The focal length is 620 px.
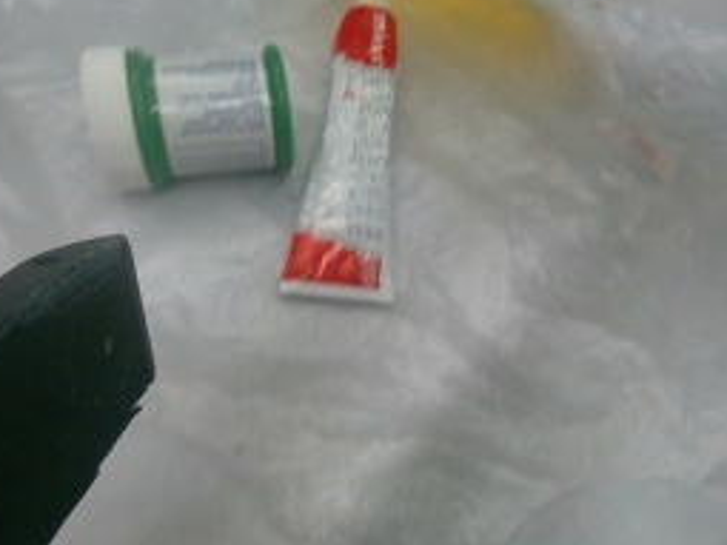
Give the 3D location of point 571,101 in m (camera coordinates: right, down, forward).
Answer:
(0.084, -0.068, 0.242)

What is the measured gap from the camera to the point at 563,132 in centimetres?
23.3

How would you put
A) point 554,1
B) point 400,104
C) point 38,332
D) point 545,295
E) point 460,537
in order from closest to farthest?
point 38,332
point 460,537
point 545,295
point 400,104
point 554,1

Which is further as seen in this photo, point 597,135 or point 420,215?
point 597,135

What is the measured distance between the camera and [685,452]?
0.17 meters

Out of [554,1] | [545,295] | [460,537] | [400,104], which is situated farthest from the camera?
[554,1]

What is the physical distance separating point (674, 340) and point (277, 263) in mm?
128

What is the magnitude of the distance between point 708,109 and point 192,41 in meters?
0.21

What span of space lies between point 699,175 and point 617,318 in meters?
0.08

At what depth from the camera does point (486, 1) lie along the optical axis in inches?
10.67

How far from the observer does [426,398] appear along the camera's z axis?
173 mm

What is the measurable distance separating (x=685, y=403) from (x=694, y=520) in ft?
0.11

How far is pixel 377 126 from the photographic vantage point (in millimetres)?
213

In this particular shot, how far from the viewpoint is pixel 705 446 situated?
0.17 metres

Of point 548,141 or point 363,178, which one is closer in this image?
point 363,178

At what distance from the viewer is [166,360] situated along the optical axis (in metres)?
0.17

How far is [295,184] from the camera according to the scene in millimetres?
205

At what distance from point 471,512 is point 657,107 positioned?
0.602ft

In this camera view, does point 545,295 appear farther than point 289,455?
Yes

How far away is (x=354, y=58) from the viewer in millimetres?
226

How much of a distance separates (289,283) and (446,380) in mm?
54

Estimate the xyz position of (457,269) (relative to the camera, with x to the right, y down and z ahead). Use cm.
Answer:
(3.1, -0.1, 19.6)

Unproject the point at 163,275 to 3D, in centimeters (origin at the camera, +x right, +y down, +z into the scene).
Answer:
(-5.7, 0.1, 18.6)
